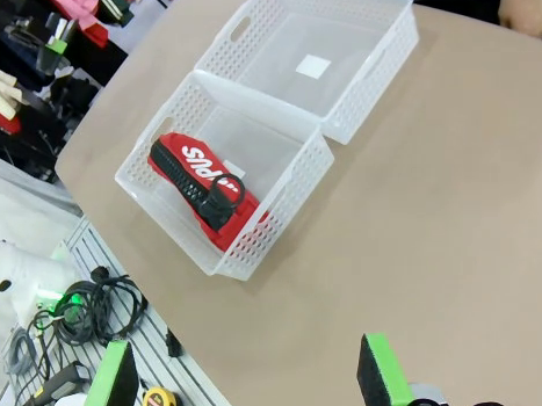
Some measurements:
I'm trying to figure out if the point at (x=319, y=362) or the point at (x=81, y=336) is closer to the camera. Which?
point at (x=319, y=362)
Can you measure the point at (x=120, y=154) to the point at (x=98, y=310)? I need it in mm. Number only.
330
From the camera's point of view, is the point at (x=540, y=268) or the point at (x=85, y=239) farther away?
point at (x=85, y=239)
What is the distance between the camera and the point at (x=120, y=154)? I need it in mm. Number only.
792
Please report the distance between the lens and the point at (x=241, y=115). I need it in mm. Number only.
653
